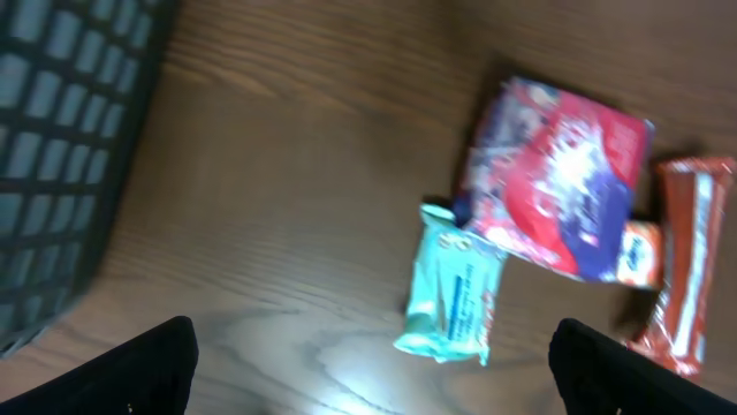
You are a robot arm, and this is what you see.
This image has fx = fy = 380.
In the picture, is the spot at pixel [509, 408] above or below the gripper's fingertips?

below

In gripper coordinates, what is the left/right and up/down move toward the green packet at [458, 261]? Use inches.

2.8 in right, 3.9 in down

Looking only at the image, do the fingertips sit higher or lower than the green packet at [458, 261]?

lower

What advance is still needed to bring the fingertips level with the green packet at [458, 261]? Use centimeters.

18.0 cm

